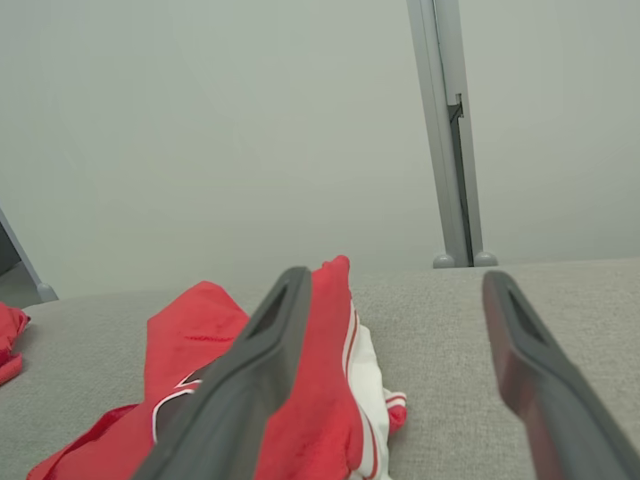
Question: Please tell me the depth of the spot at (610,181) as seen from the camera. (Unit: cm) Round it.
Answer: The spot at (610,181) lies at roughly 56 centimetres from the camera.

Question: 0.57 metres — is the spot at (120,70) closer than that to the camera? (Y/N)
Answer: N

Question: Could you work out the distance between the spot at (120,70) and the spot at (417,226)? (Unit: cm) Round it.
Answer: The estimated distance from the spot at (417,226) to the spot at (120,70) is 56 centimetres.

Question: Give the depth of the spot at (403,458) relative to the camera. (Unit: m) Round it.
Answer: The estimated depth of the spot at (403,458) from the camera is 0.22 metres.

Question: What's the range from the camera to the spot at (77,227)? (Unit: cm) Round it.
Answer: The estimated depth of the spot at (77,227) from the camera is 100 centimetres.

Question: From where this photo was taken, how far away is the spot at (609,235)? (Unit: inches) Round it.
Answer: The spot at (609,235) appears at a camera distance of 23 inches.

